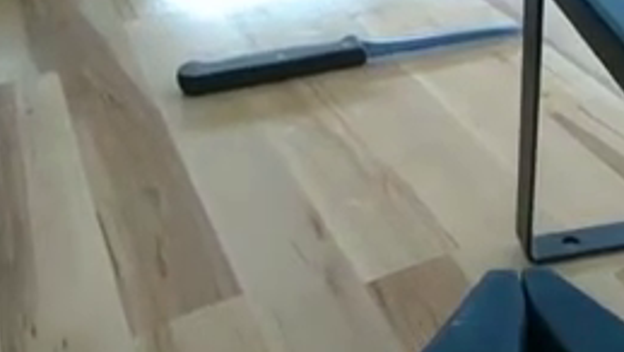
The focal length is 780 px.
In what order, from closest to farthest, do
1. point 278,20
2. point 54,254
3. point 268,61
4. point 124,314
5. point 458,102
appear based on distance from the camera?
point 124,314 < point 54,254 < point 458,102 < point 268,61 < point 278,20

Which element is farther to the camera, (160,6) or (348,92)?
(160,6)

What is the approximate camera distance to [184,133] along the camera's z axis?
0.424 m

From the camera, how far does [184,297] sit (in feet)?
1.070

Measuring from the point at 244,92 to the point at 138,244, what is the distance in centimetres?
12.7

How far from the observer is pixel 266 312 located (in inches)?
12.35

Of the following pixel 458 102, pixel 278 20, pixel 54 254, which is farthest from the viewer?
pixel 278 20

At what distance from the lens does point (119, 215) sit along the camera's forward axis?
0.373 m

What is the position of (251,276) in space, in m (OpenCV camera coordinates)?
(-0.023, 0.041, 0.331)

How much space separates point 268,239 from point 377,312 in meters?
0.066

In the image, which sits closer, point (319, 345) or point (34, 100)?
point (319, 345)

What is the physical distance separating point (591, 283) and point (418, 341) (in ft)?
0.246

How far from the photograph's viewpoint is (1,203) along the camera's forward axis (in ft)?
1.282

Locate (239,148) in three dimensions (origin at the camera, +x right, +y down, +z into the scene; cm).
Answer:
(-3.4, -1.4, 40.8)

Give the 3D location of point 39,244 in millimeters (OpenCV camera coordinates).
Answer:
(-115, 30, 364)

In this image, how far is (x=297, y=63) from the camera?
17.95 inches

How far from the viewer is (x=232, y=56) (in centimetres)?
46.2

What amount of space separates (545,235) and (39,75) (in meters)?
0.318

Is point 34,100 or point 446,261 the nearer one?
point 446,261

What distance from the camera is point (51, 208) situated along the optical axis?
384 mm

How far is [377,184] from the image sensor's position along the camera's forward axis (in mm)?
371

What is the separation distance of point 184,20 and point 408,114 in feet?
0.632

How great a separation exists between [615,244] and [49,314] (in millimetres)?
229
